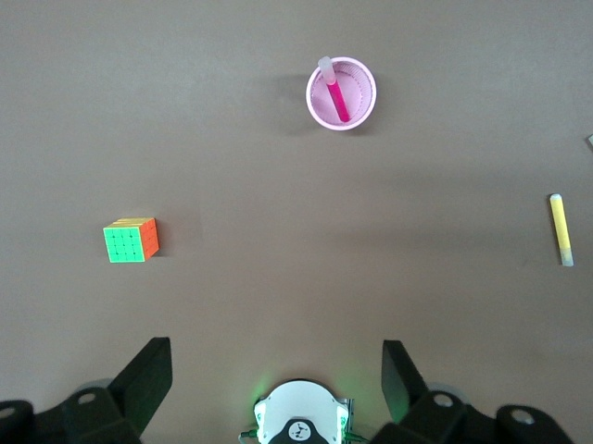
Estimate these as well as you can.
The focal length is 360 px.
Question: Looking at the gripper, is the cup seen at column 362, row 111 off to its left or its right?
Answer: Right

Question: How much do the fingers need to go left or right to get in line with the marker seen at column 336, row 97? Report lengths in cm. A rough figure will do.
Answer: Right: 6 cm

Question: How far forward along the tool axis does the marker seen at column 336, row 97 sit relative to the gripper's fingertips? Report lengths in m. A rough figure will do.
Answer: 0.35 m

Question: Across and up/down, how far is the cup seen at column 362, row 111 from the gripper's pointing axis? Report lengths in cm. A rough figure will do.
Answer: Right: 10 cm and up: 19 cm

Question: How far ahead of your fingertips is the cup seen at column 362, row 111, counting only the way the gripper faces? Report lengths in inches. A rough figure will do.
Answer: 14 in

